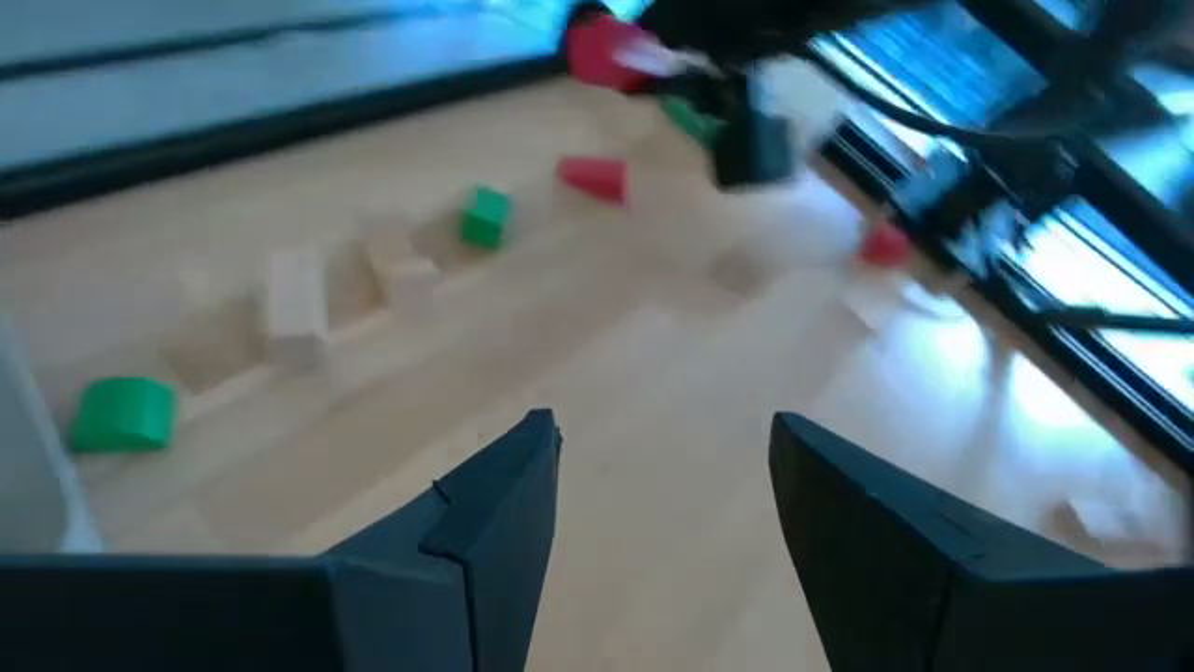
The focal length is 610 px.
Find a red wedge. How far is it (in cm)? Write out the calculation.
Location: (594, 178)
Opposite edges: (558, 176), (625, 182)
Size in the image = sqrt((625 - 558)**2 + (182 - 176)**2) = 67 px
True size ~ 5.8 cm
Distance = focal length * true size / size in the image = 610 * 5.8 / 67 = 52.8 cm
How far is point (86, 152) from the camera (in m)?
0.35
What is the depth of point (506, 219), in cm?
45.0
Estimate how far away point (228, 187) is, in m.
0.40
